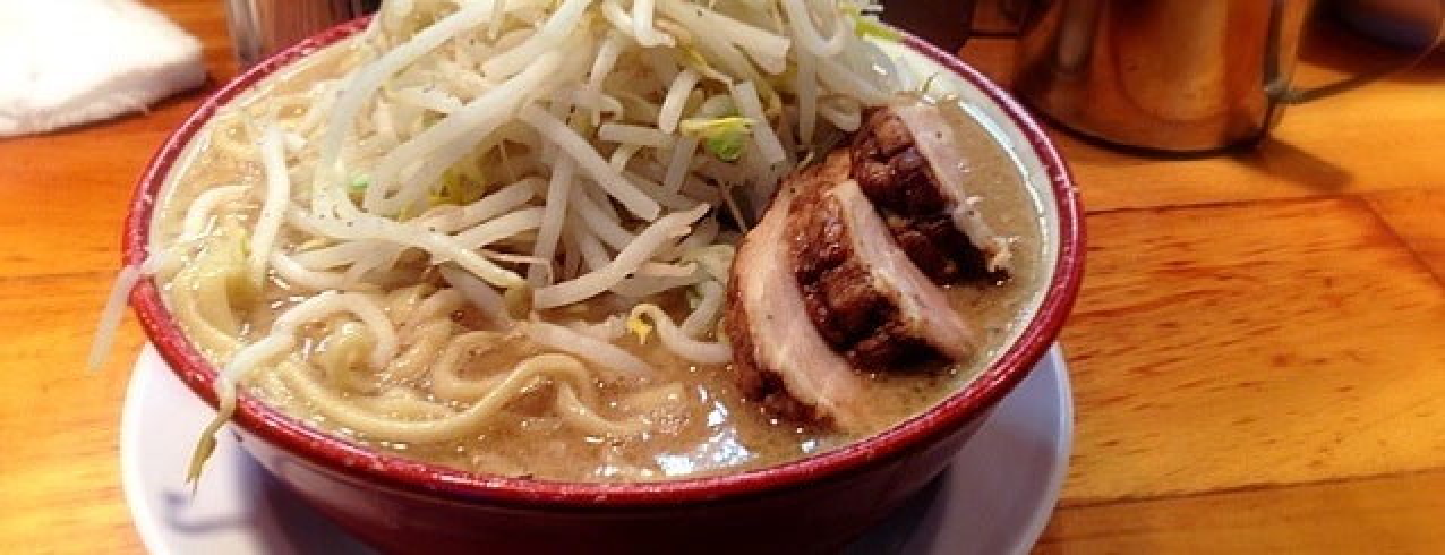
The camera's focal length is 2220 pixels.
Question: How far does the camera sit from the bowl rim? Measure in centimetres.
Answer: 47.0 centimeters.

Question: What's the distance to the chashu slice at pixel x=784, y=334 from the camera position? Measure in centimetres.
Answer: 50.8 centimeters.

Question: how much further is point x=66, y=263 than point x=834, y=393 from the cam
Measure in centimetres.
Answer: 18.4 centimeters.

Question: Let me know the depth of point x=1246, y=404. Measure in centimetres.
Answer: 63.9 centimeters.

